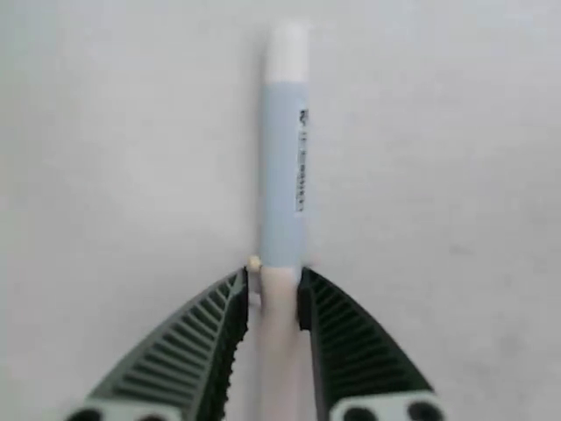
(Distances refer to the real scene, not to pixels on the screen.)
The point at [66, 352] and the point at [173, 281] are 0.05 m apart.
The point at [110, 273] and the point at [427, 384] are 0.11 m apart.
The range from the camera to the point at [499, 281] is 0.13 m.
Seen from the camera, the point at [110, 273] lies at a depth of 0.14 m.
